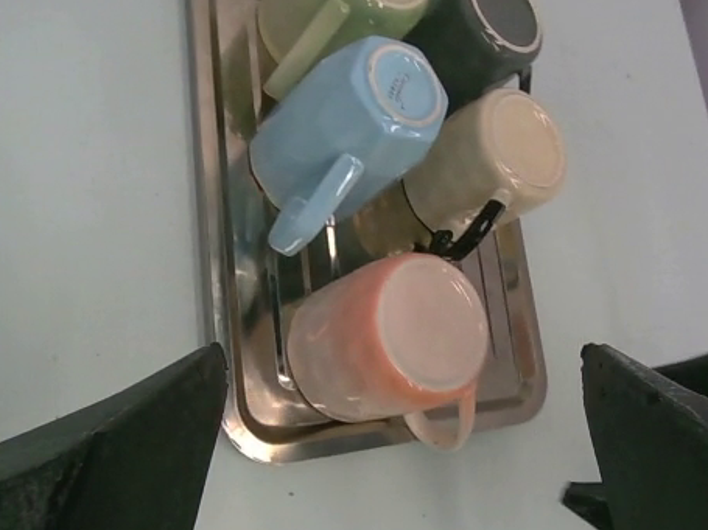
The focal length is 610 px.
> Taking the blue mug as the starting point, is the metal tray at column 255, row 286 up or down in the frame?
down
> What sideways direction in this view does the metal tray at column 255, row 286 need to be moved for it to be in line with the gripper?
right
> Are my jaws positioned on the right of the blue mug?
Yes
